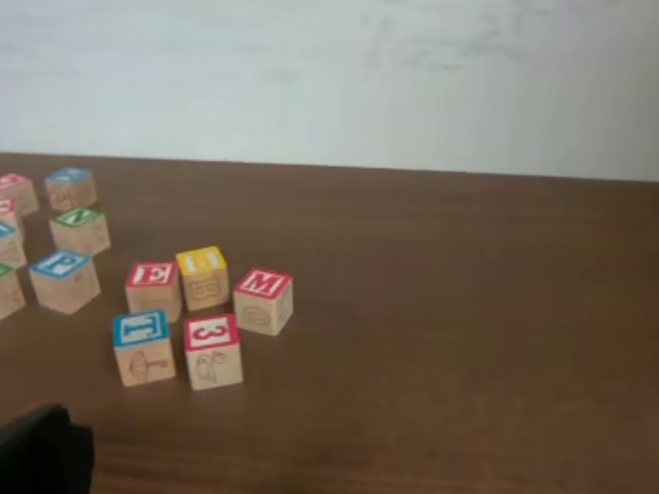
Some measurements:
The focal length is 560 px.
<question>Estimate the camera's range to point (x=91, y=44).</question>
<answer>57.5 centimeters</answer>
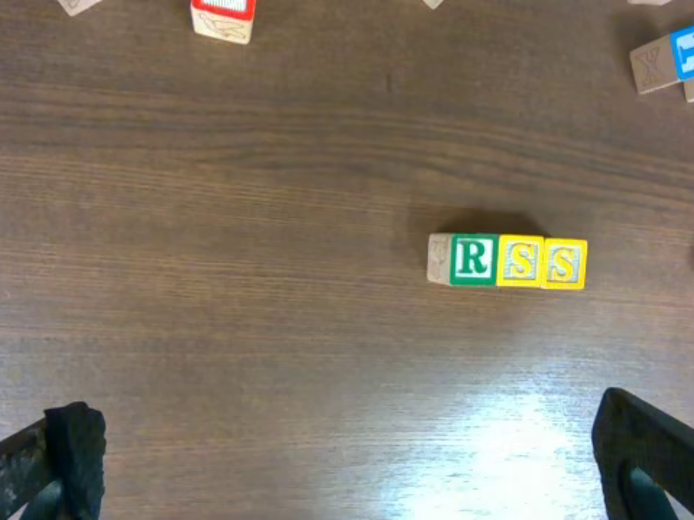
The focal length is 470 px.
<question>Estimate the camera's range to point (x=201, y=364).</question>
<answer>26.7 centimeters</answer>
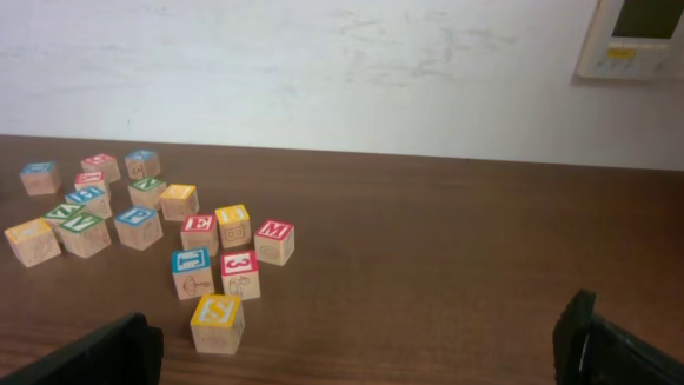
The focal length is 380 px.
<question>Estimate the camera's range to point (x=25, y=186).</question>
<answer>46.0 centimeters</answer>
